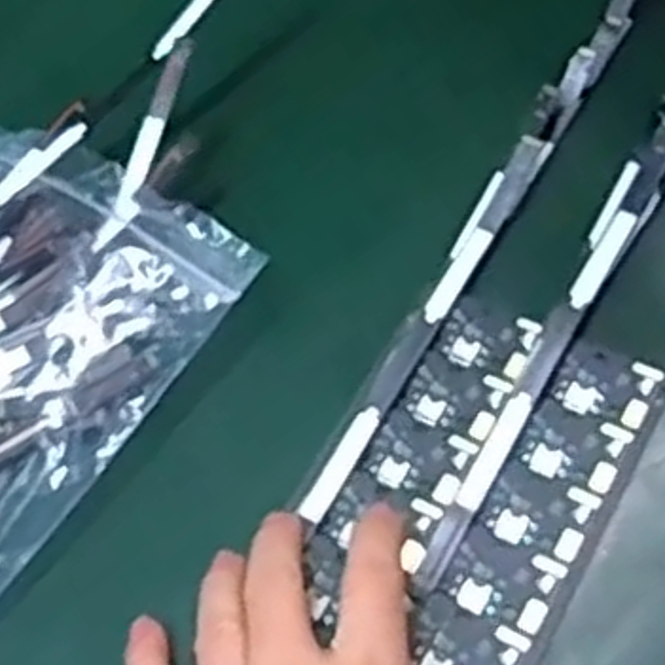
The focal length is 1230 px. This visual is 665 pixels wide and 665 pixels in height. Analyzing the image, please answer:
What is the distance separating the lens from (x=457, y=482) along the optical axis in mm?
342

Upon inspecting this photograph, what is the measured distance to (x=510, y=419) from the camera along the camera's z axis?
0.349 metres

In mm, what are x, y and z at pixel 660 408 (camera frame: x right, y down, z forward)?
(92, 21, 350)

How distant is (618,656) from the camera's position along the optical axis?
0.312 metres

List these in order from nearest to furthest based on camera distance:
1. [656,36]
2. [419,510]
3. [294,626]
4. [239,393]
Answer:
1. [294,626]
2. [419,510]
3. [239,393]
4. [656,36]

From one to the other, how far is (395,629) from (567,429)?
89 mm

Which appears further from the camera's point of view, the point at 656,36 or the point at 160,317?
the point at 656,36

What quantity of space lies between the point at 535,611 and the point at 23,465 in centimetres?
14.8

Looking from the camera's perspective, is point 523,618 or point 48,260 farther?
point 48,260

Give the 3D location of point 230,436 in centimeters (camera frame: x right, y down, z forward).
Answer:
(-3.1, 3.1, 36.5)

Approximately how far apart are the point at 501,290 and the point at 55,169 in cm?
14.5

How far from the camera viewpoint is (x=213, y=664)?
295 millimetres

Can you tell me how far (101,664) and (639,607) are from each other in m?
0.140

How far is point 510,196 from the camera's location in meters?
0.391

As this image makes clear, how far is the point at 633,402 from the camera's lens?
350 millimetres

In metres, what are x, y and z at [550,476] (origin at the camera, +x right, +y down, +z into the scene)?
(0.059, 0.039, 0.340)

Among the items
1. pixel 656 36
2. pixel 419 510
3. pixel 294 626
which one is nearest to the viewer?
pixel 294 626

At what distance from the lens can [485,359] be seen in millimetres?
364

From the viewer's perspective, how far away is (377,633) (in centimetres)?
28.6

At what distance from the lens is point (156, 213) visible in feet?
1.223

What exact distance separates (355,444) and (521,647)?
72 mm

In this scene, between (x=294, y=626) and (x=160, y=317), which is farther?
(x=160, y=317)
